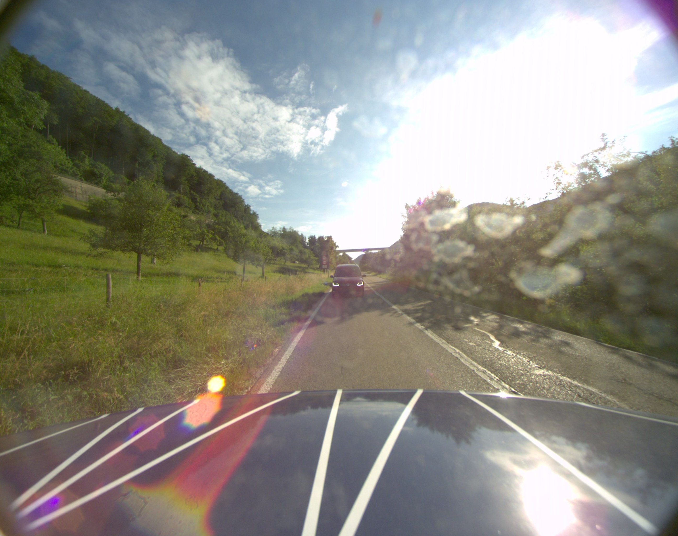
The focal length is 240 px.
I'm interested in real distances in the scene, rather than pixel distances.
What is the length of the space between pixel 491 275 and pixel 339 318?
31.0ft

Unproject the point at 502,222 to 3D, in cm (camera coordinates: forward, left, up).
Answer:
(1523, -1036, 304)

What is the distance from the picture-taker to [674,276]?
5.22 m

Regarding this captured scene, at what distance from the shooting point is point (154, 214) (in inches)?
468

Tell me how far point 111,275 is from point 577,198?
23575mm

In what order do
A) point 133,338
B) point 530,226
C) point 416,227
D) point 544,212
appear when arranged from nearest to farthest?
1. point 133,338
2. point 544,212
3. point 530,226
4. point 416,227

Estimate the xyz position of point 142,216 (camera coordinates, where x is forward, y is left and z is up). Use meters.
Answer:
(11.91, 9.89, 2.73)

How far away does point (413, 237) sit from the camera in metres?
20.1

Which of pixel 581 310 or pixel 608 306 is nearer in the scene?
pixel 608 306

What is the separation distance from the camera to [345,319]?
7893 millimetres

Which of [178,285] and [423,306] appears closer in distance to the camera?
[423,306]

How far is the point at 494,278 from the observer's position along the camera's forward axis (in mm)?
13217

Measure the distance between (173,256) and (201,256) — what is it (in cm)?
2490

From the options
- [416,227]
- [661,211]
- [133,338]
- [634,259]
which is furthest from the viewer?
[416,227]

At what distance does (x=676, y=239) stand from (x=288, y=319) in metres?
9.39

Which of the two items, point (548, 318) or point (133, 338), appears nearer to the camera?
point (133, 338)

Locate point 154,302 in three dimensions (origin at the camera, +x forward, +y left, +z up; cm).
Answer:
(698, 546, -94)

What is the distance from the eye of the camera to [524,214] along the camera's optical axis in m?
13.4

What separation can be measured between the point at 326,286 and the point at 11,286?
16025 millimetres

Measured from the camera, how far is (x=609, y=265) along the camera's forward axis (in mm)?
6403

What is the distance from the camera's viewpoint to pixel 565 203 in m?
10.3

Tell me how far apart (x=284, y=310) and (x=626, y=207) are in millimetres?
14378

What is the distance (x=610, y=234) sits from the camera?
1057 centimetres
